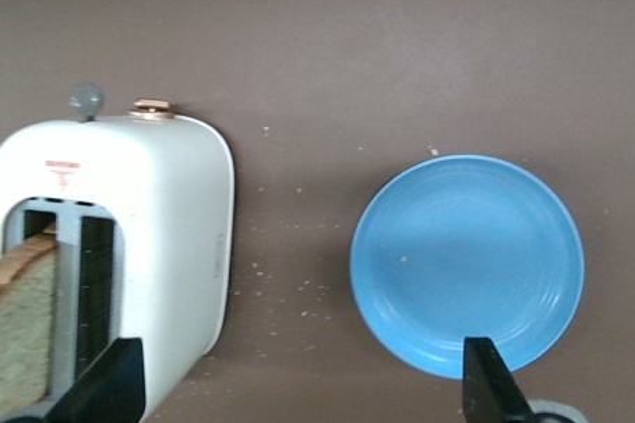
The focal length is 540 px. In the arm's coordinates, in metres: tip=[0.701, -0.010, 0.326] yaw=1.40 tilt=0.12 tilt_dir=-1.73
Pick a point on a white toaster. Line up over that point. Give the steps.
White toaster: at (166, 235)
Spot straight below the gripper: (373, 179)
Gap right in the picture: about -0.129 m
Gap up in the picture: about -0.014 m
Picture right, in the arm's axes = (cos(yaw), sin(yaw)) = (cos(1.40), sin(1.40)) = (0.170, 0.985)
Picture up, in the arm's axes = (-sin(yaw), cos(yaw)) = (-0.985, 0.170)
Move = gap right * picture right + gap up * picture up = -0.129 * (0.170, 0.985) + (-0.014) * (-0.985, 0.170) = (-0.008, -0.129) m
Goal = tip + move = (0.701, -0.010) + (-0.008, -0.129) = (0.693, -0.139) m
Distance to move = sqrt((-0.008)^2 + (-0.129)^2) = 0.129 m
Lined up to begin with (within 0.02 m)? 0.129 >= 0.02, so no
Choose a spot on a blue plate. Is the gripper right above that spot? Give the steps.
Blue plate: at (468, 264)
Spot straight below the gripper: (373, 179)
Gap right in the picture: about 0.084 m
Gap up in the picture: about -0.075 m
Picture right, in the arm's axes = (cos(yaw), sin(yaw)) = (cos(1.40), sin(1.40)) = (0.170, 0.985)
Picture up, in the arm's axes = (-sin(yaw), cos(yaw)) = (-0.985, 0.170)
Move = gap right * picture right + gap up * picture up = 0.084 * (0.170, 0.985) + (-0.075) * (-0.985, 0.170) = (0.088, 0.070) m
Goal = tip + move = (0.701, -0.010) + (0.088, 0.070) = (0.789, 0.060) m
Distance to move = sqrt(0.088^2 + 0.070^2) = 0.112 m
Lined up (within 0.02 m)? 0.112 >= 0.02, so no
